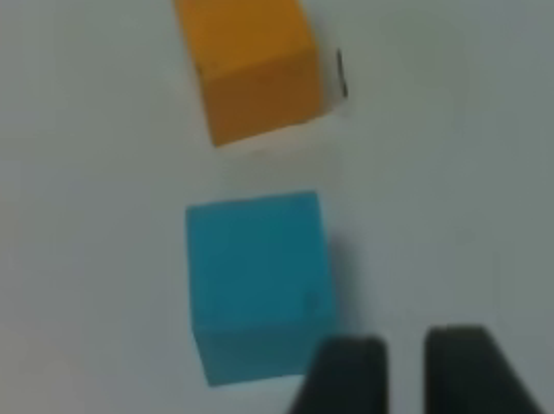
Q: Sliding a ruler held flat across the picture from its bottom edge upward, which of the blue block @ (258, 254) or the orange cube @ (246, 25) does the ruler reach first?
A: The blue block.
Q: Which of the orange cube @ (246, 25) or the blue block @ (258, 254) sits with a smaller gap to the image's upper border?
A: The orange cube.
